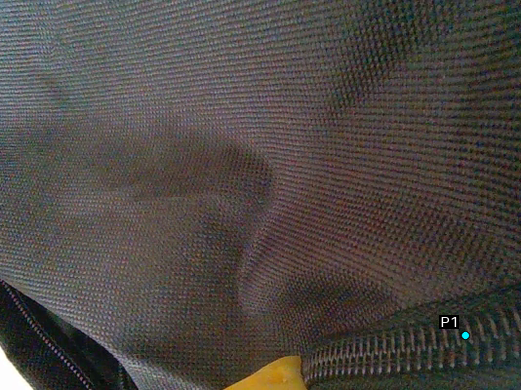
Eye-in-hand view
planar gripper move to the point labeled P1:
2cm to the right and 3cm up
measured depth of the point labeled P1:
6cm
